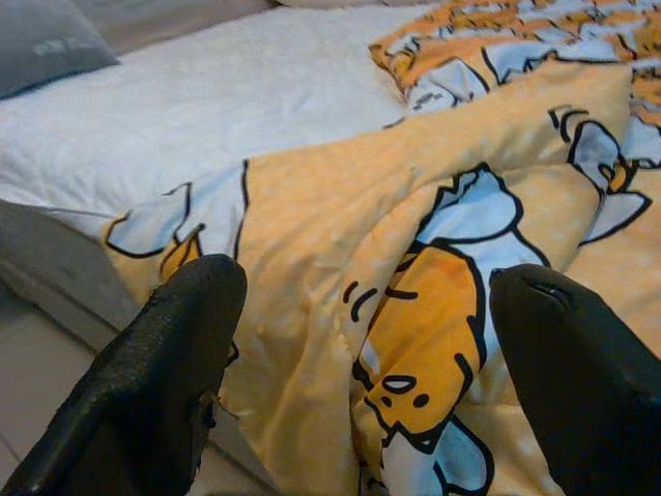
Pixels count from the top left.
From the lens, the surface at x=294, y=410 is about 39 cm away.
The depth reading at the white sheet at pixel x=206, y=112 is 76 cm.
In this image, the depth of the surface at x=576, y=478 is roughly 7 cm.
